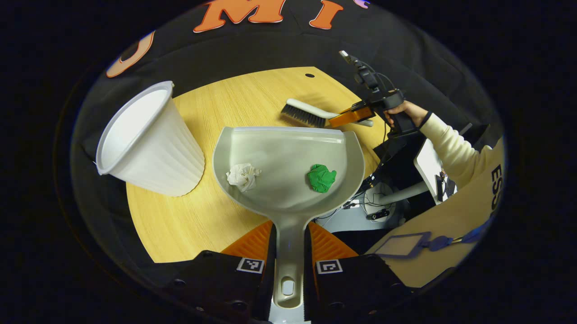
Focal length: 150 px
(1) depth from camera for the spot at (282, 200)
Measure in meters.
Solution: 0.154 meters
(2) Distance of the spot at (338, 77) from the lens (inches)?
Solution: 22.6 inches
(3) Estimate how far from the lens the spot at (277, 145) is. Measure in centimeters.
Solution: 17.9 centimeters
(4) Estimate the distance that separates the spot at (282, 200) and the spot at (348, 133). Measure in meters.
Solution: 0.128 meters
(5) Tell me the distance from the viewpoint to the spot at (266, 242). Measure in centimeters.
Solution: 9.4 centimeters
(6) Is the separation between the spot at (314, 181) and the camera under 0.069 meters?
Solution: no
